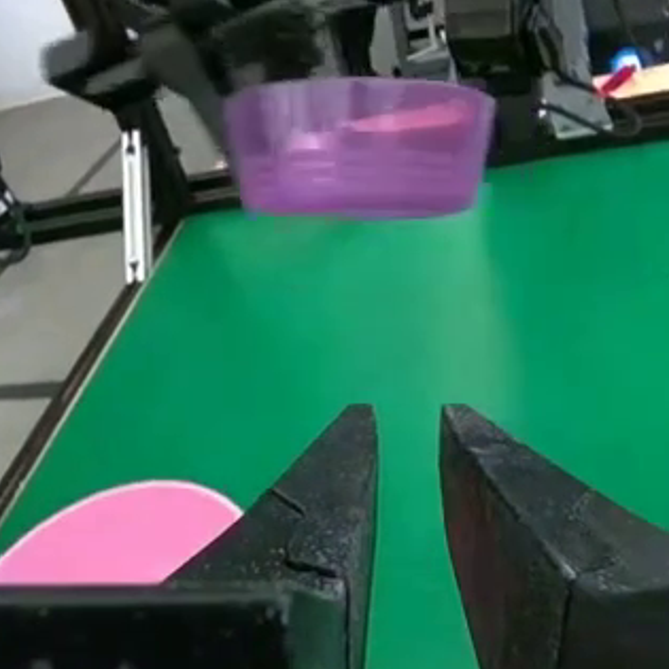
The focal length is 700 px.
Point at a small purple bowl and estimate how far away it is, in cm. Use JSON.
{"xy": [355, 147], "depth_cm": 25.3}
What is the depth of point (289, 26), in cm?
30.4
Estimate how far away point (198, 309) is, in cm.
61.0
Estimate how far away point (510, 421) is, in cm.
41.5
